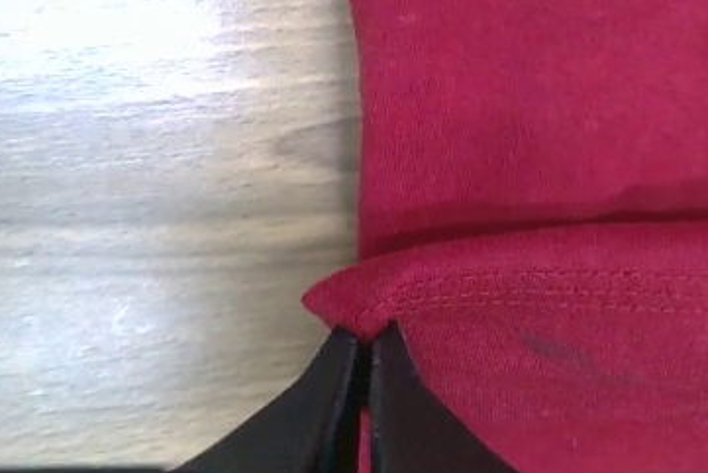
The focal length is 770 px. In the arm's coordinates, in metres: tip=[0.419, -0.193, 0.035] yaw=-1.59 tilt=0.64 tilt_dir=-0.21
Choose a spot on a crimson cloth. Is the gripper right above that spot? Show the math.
Crimson cloth: pixel (689, 12)
Going straight down, the gripper lands at: (359, 312)
Gap right in the picture ≈ 0.062 m
Gap up in the picture ≈ 0.061 m
Picture right, in the arm's axes = (cos(yaw), sin(yaw)) = (cos(-1.59), sin(-1.59)) = (-0.019, -1.000)
Picture up, in the arm's axes = (-sin(yaw), cos(yaw)) = (1.000, -0.019)
Move = gap right * picture right + gap up * picture up = 0.062 * (-0.019, -1.000) + 0.061 * (1.000, -0.019) = (0.060, -0.063) m
Goal = tip + move = (0.419, -0.193) + (0.060, -0.063) = (0.479, -0.256) m
Length of the move = sqrt(0.060^2 + (-0.063)^2) = 0.087 m
Lined up (within 0.02 m)? 0.087 >= 0.02, so no
